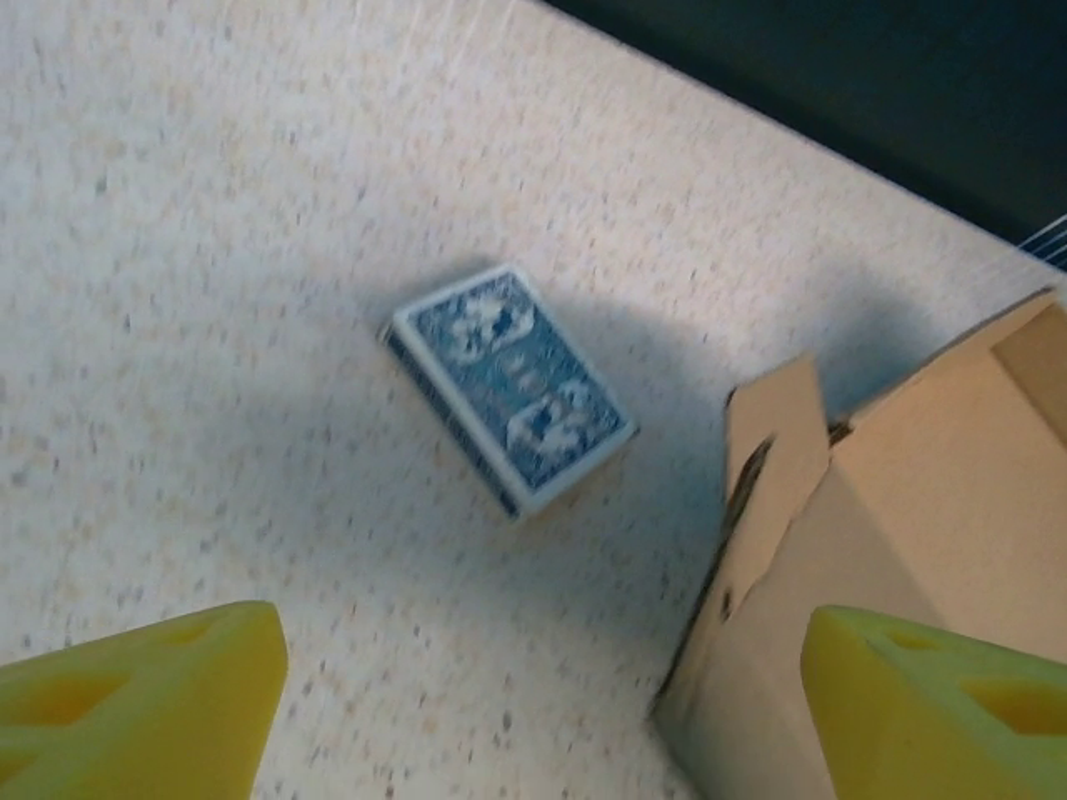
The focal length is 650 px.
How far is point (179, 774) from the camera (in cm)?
6.9
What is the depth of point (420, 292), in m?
0.270
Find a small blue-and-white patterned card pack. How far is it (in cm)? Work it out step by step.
Position in the image: (509, 387)
Edge pixels: (439, 289), (578, 478)
Size in pixels = sqrt((578 - 439)**2 + (478 - 289)**2) = 235 px
Physical size ~ 9.0 cm
Depth = focal length * physical size / size in pixels = 650 * 9.0 / 235 = 24.9 cm
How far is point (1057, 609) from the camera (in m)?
0.349
